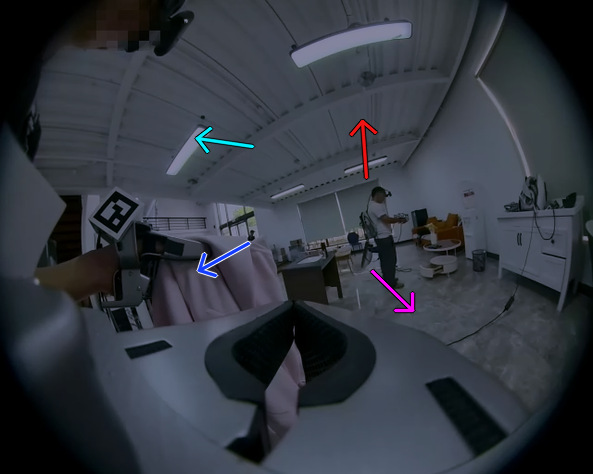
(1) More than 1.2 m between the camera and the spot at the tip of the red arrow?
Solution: yes
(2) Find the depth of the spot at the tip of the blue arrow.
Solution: 0.19 m
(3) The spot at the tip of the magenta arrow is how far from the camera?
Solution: 1.15 m
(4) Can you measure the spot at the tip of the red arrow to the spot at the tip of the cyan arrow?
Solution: 2.76 m
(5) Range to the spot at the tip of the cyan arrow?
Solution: 1.35 m
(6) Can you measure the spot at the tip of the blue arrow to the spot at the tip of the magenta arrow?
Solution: 1.87 m
